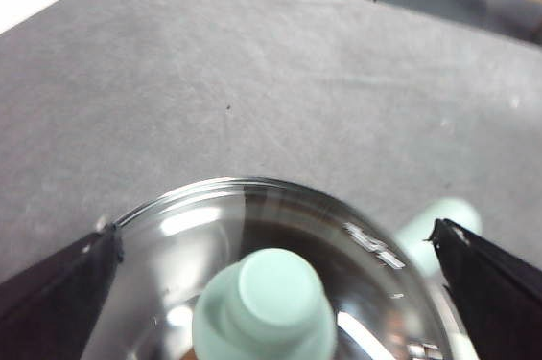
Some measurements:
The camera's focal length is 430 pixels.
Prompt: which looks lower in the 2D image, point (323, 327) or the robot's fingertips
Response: Point (323, 327).

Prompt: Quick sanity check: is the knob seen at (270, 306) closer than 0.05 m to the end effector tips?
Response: Yes.

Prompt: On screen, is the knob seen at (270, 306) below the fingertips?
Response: Yes.

